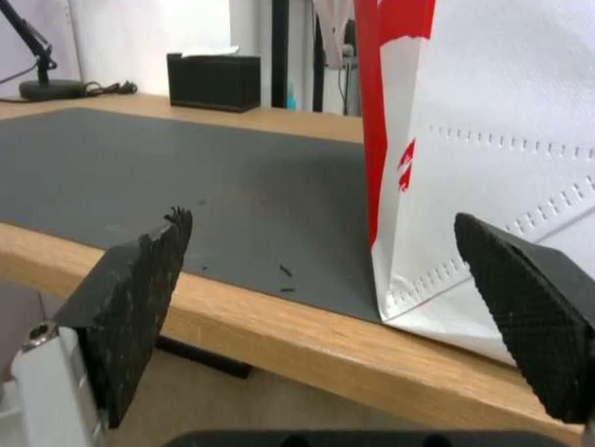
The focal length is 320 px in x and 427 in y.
The image puts the surface at (110, 89) at a depth of 0.923 m.
Measured point to point, the surface at (23, 116) and the surface at (335, 361) are 0.823 m apart.
The z-distance from the camera to the surface at (23, 116) is 0.686 m.
